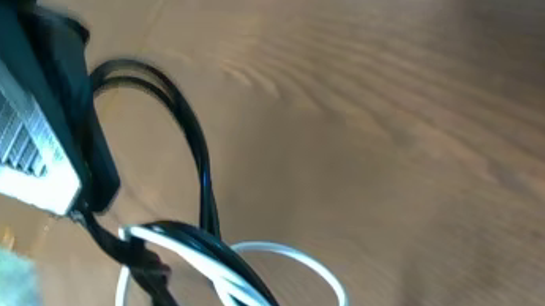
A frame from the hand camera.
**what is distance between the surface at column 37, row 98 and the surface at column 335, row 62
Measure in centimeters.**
33.1

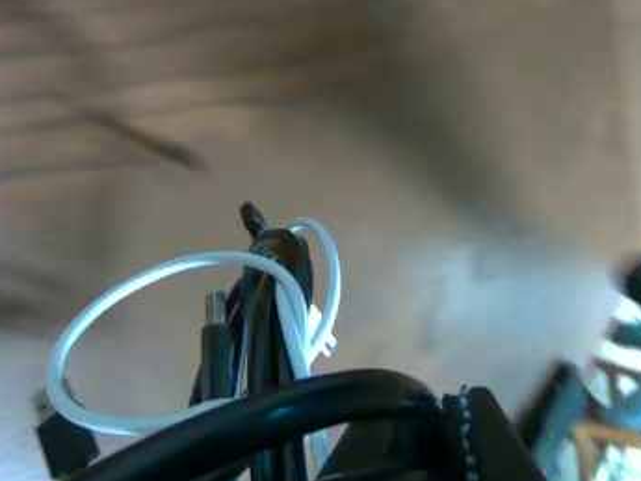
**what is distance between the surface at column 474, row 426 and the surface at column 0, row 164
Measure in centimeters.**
24.2

